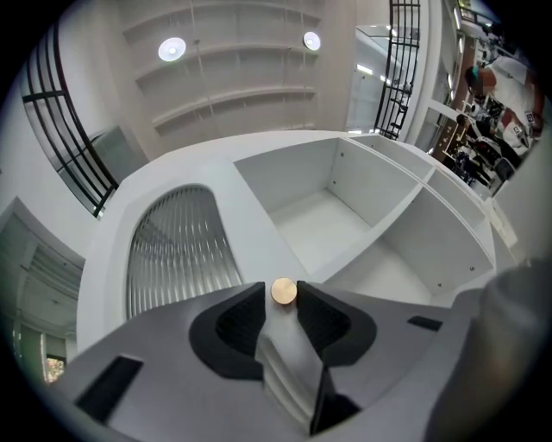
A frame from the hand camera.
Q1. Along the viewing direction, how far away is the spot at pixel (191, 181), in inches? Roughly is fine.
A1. 9in

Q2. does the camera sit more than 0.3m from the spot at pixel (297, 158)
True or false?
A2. true

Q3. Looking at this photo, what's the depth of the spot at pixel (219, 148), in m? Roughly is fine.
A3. 1.03m

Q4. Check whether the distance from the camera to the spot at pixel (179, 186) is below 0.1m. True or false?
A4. false

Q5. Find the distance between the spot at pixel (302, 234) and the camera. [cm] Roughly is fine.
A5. 44cm

